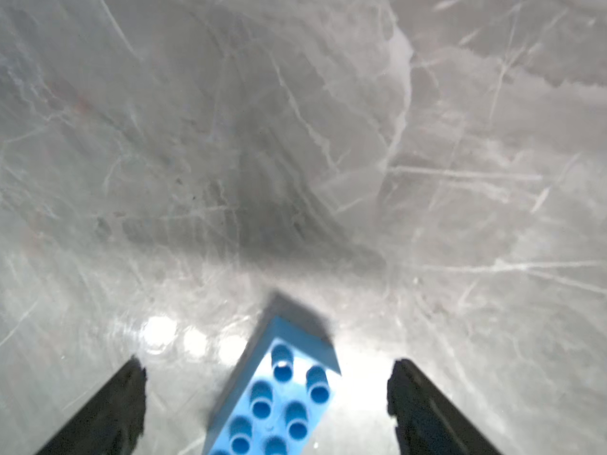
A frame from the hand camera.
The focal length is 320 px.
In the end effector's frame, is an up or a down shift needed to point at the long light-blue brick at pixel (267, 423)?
Down.
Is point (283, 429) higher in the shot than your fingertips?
No.
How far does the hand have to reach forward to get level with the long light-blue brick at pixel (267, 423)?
1.2 centimetres.
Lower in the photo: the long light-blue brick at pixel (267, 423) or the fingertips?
The long light-blue brick at pixel (267, 423).
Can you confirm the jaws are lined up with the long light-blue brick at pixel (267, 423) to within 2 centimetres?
No.
